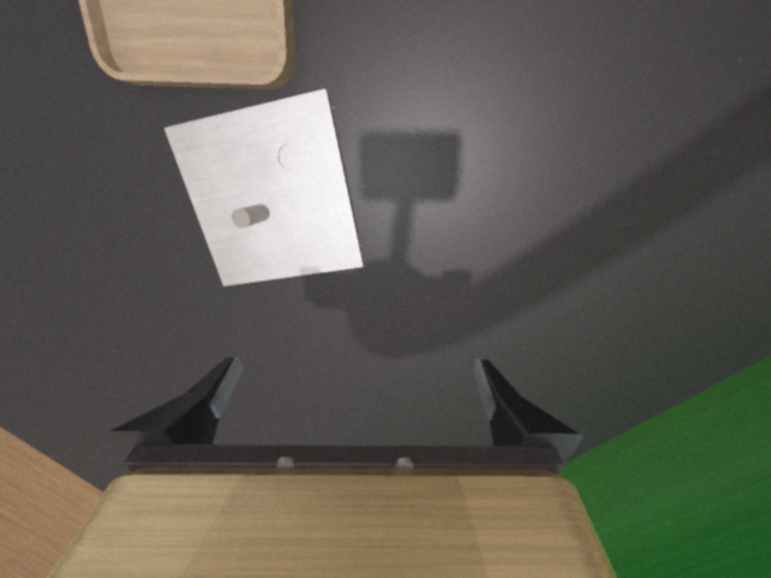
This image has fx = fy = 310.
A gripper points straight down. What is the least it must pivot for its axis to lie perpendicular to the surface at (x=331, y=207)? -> Approximately 0°.
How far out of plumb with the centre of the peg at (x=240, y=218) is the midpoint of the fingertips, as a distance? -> Approximately 12 centimeters.
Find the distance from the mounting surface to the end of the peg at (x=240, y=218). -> Approximately 3 centimeters.
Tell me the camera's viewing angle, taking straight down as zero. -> Approximately 22°.
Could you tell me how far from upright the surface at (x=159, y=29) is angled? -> Approximately 90°.
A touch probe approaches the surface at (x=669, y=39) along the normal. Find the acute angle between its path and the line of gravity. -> Approximately 0°.
